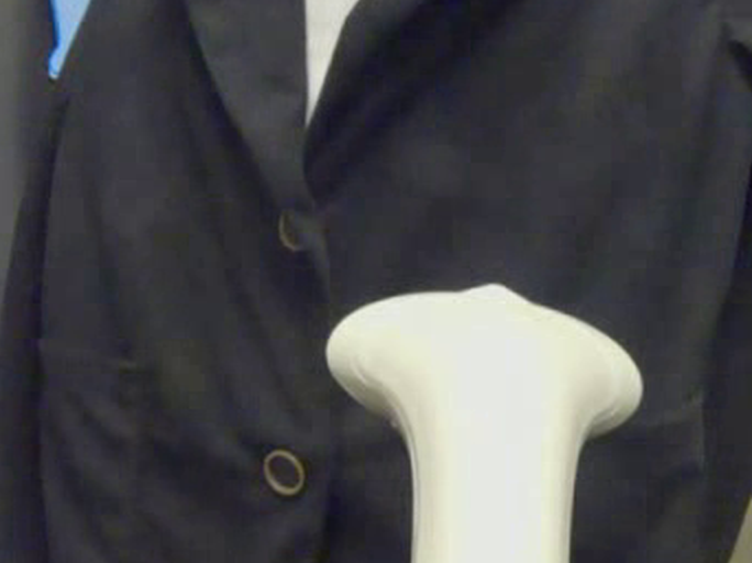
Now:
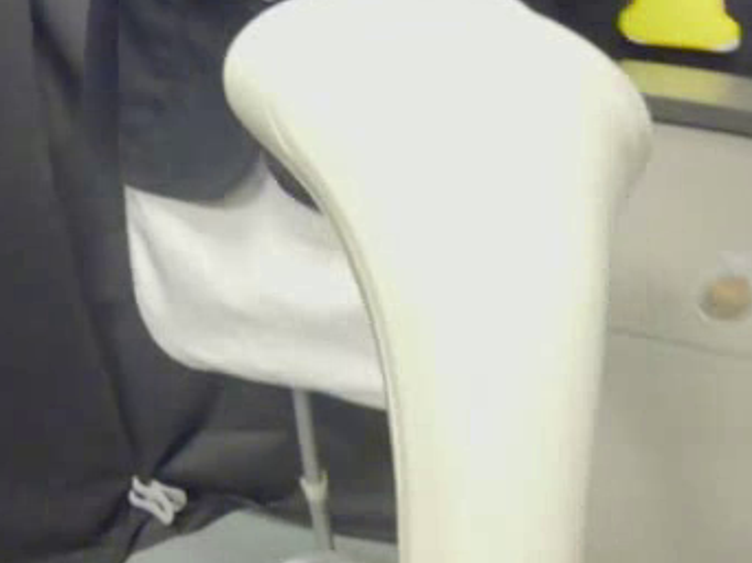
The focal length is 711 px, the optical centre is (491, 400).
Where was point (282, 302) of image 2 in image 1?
out of view
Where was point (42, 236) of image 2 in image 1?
out of view
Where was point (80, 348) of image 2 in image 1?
out of view
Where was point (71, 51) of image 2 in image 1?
out of view
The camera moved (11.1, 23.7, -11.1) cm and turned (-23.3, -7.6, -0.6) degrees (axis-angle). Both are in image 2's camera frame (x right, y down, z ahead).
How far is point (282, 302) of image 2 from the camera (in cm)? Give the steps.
Same point in image 1: out of view, so can't triangulate
Depth ≈ 54.3 cm
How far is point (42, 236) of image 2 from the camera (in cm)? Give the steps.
Same point in image 1: out of view, so can't triangulate
Depth ≈ 109.0 cm
